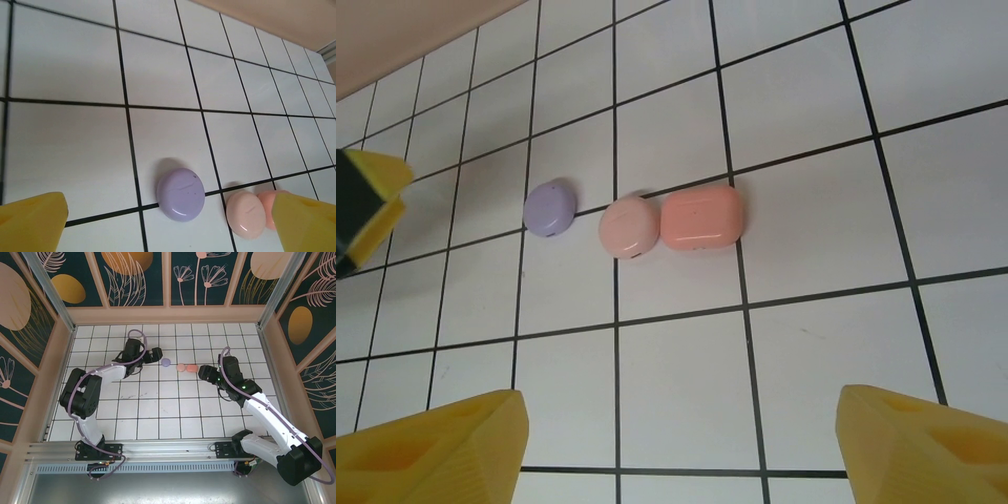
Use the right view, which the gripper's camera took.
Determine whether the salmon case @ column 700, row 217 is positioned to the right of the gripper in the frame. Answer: yes
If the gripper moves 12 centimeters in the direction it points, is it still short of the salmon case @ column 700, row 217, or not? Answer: yes
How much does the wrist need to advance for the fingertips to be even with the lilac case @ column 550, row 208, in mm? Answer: 273 millimeters
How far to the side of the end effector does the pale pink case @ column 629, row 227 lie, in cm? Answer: left: 3.4 centimeters
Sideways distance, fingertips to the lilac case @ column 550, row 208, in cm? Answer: left: 10.8 centimeters
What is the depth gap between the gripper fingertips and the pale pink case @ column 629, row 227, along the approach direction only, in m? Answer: 0.218 meters
